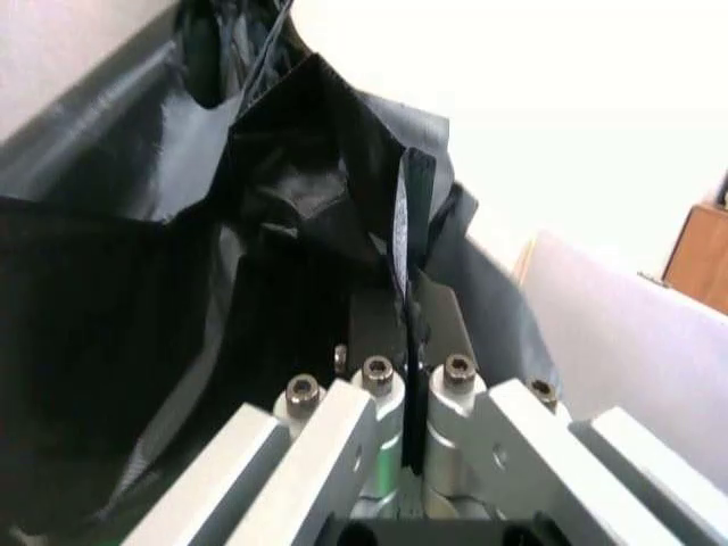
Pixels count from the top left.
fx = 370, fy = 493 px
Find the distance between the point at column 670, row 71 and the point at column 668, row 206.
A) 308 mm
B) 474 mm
B) 474 mm

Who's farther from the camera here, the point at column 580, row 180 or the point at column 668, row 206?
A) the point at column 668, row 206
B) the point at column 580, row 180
A) the point at column 668, row 206

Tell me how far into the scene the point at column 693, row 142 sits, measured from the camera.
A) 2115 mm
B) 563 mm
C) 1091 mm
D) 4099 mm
C) 1091 mm

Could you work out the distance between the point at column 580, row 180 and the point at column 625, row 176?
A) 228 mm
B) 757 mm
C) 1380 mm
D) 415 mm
A) 228 mm

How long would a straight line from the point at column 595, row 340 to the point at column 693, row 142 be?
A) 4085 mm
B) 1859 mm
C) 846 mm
C) 846 mm

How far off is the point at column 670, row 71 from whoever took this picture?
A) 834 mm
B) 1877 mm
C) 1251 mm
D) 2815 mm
A) 834 mm

